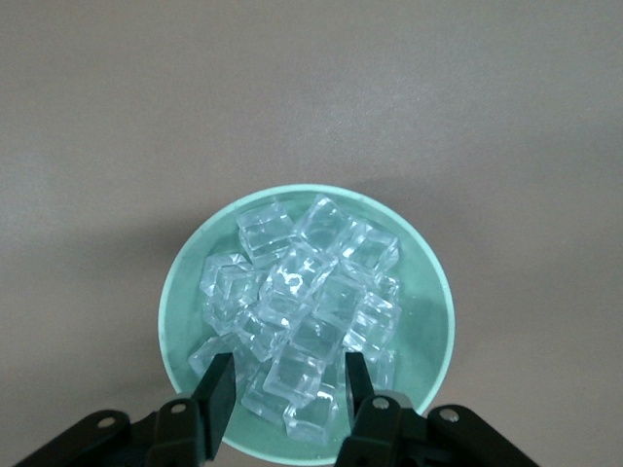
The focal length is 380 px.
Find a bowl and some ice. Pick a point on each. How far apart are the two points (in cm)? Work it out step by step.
Bowl: at (422, 342), depth ~ 18.3 cm
Ice: at (310, 422), depth ~ 19.1 cm
Offset in the image plane ~ 7.0 cm
Depth offset = 19.1 - 18.3 = 0.8 cm
Straight-line distance = sqrt(offset in the image plane**2 + depth offset**2) = sqrt(7.0**2 + 0.8**2) = 7.0 cm
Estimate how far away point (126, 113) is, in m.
0.206
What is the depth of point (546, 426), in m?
0.234
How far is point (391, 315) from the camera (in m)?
0.188
